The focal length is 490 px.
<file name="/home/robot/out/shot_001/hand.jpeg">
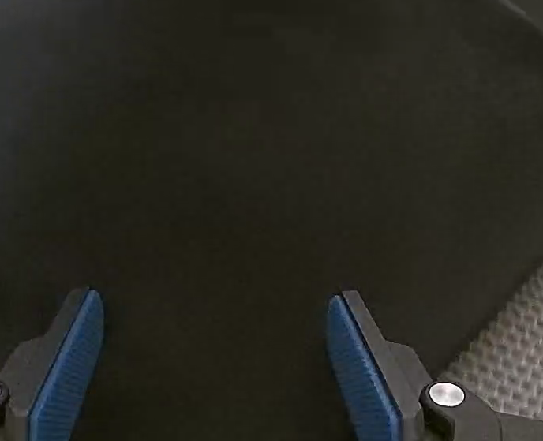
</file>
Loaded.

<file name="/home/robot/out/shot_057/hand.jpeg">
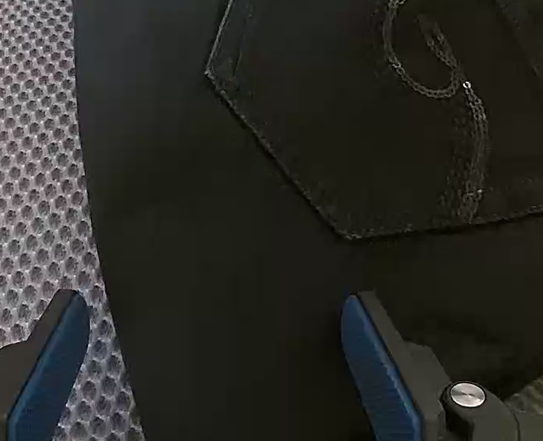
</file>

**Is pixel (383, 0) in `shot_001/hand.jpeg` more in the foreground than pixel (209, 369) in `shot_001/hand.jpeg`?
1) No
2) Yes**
1

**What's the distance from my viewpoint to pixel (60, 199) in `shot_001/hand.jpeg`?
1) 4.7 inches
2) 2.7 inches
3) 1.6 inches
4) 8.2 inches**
1

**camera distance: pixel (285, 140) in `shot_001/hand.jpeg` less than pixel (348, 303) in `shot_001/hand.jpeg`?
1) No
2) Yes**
1

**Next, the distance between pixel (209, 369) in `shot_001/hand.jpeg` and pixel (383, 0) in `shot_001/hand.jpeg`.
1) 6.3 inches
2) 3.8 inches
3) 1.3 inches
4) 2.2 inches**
1

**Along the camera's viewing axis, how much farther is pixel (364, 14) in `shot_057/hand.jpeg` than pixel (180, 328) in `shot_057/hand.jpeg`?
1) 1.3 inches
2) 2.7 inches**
1

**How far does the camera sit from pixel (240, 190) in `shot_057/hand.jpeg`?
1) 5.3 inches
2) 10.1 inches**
1

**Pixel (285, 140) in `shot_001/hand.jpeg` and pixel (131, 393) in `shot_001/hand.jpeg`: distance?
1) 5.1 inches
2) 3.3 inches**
2

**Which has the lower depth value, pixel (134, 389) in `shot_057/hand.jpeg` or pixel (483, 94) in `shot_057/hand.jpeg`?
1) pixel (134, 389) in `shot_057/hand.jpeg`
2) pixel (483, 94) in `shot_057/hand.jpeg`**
1

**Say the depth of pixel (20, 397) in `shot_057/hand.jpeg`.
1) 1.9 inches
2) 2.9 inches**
2

